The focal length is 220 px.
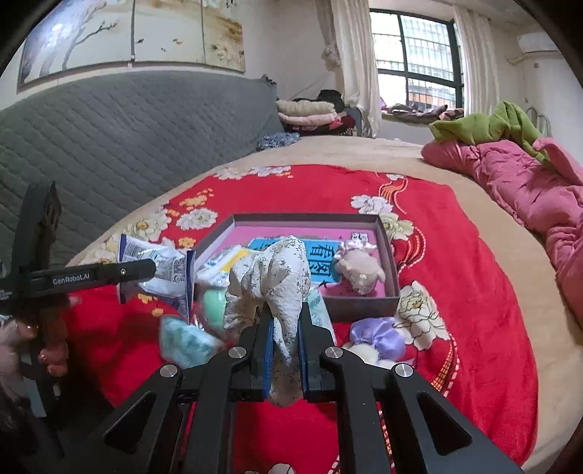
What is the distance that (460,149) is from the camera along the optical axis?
71.4cm

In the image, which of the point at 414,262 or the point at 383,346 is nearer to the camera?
the point at 383,346

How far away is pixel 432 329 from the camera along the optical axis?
7.66 inches

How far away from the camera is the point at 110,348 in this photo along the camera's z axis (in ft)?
0.706

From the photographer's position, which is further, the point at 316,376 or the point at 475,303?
the point at 475,303

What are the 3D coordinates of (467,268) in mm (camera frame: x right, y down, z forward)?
(297, 30, 284)

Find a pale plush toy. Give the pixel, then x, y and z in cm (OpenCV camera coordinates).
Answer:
(359, 268), at (8.4, 2.2, 25.5)

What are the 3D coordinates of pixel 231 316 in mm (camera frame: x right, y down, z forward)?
(-36, 43, 138)

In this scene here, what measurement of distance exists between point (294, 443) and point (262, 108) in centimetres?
182.3

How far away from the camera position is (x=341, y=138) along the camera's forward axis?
1.557 metres

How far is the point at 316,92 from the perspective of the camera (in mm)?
2303

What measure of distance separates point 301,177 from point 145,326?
1.957 feet

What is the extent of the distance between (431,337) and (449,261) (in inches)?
7.36

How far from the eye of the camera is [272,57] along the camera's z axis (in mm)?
1904

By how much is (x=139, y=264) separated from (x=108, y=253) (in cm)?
32.9

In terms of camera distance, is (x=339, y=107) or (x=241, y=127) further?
(x=339, y=107)

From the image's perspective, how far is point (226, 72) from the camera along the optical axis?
131.3 cm

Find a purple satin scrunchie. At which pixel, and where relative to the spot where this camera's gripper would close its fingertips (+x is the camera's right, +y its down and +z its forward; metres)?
[379,335], offset (0.087, 0.046, 0.063)

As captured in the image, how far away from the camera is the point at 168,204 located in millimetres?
596

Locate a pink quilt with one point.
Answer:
(528, 193)

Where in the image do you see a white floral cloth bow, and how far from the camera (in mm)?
[269, 277], 120 mm

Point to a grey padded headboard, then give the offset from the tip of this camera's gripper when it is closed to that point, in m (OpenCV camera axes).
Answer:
(109, 139), offset (-0.596, -0.407, 0.374)
